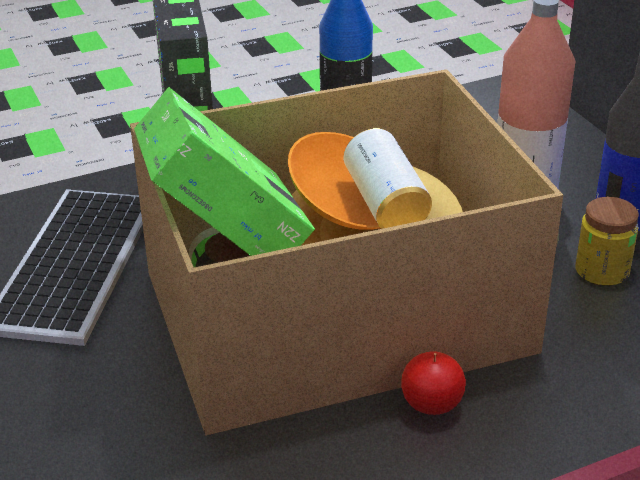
Along the camera's viewing axis, the can at (x=386, y=179) is one hundred twenty-five centimetres out.
The real-world distance between the can at (x=386, y=179) and the box at (x=218, y=178) is approximately twenty-two centimetres.
The camera is separated from the jar at (x=607, y=241) by one hundred thirty-six centimetres.
The picture puts the box at (x=218, y=178) at a depth of one hundred twelve centimetres.
